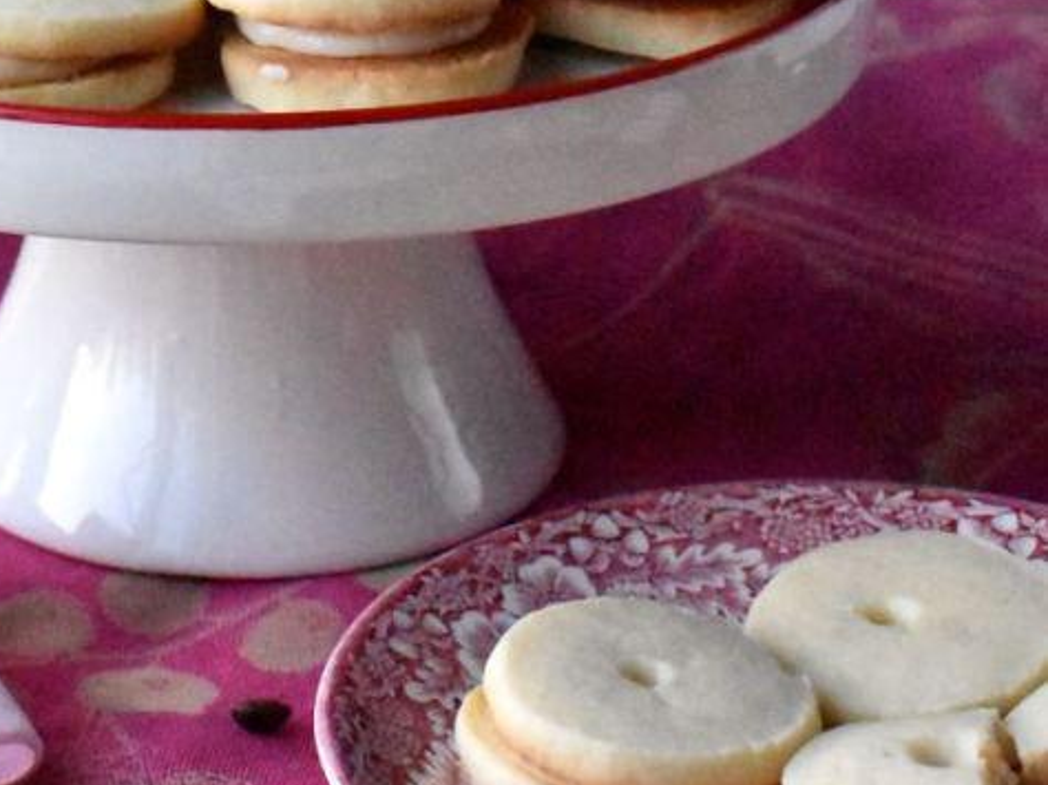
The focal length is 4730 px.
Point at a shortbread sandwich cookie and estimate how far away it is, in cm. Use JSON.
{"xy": [25, 21], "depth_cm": 76.1}
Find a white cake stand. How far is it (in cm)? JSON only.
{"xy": [246, 268], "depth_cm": 82.7}
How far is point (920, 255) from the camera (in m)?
0.954
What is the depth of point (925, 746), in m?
0.686
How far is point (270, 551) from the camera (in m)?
0.818
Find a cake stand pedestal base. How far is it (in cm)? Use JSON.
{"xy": [246, 403], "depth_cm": 82.3}
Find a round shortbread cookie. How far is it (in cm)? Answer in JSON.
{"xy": [648, 708], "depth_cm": 69.5}
